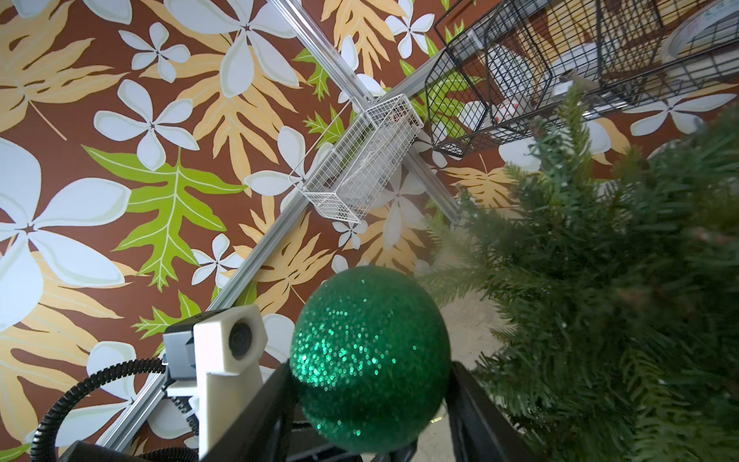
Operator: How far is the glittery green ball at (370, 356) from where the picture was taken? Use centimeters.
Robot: 7.8 centimeters
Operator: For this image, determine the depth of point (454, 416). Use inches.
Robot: 3.3 inches
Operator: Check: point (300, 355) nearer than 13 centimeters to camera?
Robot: Yes
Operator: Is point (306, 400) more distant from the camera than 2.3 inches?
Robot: Yes
